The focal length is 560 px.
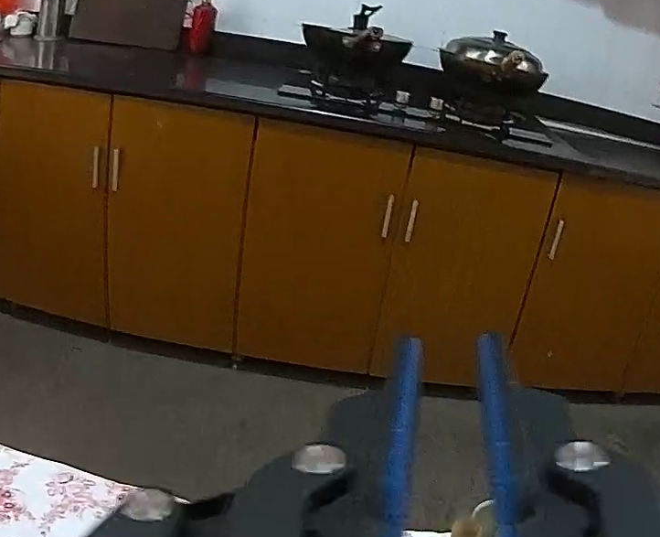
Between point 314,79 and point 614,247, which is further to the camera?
point 314,79

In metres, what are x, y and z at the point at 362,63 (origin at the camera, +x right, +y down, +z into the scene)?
(0.073, -0.531, 1.405)

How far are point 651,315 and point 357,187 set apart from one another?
94.1 centimetres

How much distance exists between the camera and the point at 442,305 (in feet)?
4.83

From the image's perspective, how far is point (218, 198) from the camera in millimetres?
1377

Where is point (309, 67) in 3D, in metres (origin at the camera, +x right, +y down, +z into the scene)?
(-0.082, -0.641, 1.745)

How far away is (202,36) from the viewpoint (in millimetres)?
1677

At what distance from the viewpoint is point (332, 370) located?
5.214 feet

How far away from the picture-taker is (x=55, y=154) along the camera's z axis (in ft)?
4.42

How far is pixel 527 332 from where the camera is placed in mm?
1501

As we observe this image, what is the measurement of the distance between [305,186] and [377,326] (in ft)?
1.40

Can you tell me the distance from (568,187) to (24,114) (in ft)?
4.72

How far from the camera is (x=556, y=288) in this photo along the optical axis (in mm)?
1440

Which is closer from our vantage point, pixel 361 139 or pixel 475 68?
pixel 361 139

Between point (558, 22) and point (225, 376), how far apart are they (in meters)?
1.55

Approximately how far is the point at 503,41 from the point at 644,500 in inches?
61.69

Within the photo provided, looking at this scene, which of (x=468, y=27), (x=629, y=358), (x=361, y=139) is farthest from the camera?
(x=468, y=27)

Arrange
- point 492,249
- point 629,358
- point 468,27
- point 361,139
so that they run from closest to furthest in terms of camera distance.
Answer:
point 361,139
point 492,249
point 629,358
point 468,27

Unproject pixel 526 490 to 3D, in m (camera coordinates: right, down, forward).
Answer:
(0.025, 0.031, 0.070)

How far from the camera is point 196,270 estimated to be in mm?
1467

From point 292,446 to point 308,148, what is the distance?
28.61 inches

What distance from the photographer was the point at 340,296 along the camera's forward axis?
4.848 ft

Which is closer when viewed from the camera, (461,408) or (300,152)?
(300,152)
